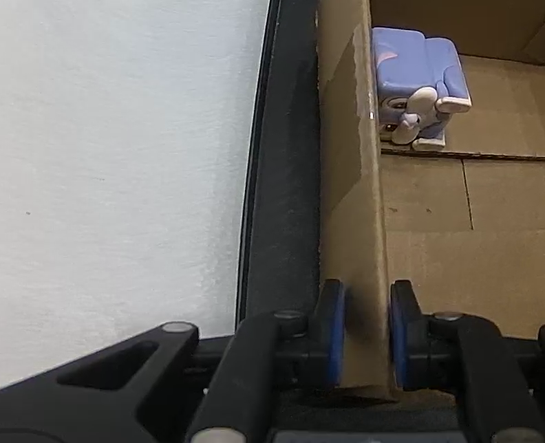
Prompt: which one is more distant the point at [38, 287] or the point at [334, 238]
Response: point at [38, 287]

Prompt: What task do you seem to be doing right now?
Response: Gripping the cardboard box's side

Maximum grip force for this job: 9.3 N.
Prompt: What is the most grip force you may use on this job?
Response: 9.3 N

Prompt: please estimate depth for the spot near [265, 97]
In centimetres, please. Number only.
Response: 25.0

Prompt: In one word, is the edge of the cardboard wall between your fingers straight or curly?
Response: Straight

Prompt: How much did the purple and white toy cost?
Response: Can't tell from the photo

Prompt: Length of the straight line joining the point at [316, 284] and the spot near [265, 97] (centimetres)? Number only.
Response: 9.4

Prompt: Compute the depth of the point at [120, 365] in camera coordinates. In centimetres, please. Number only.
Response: 8.9

